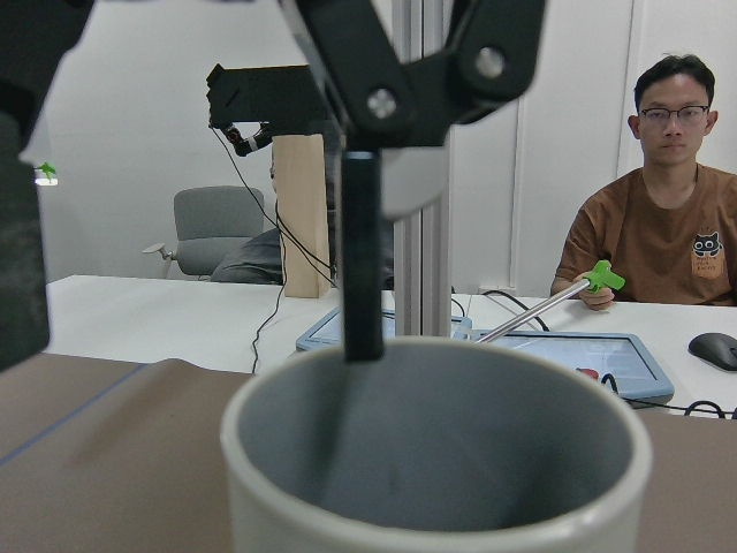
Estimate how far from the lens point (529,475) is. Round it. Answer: 14 cm
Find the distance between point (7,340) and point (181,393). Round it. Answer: 61 cm
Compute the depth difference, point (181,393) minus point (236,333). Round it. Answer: -46 cm
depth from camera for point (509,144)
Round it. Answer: 234 cm
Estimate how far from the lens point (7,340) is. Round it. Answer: 9 cm
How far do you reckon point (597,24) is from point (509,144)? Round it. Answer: 57 cm
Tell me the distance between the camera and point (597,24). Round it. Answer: 214 cm
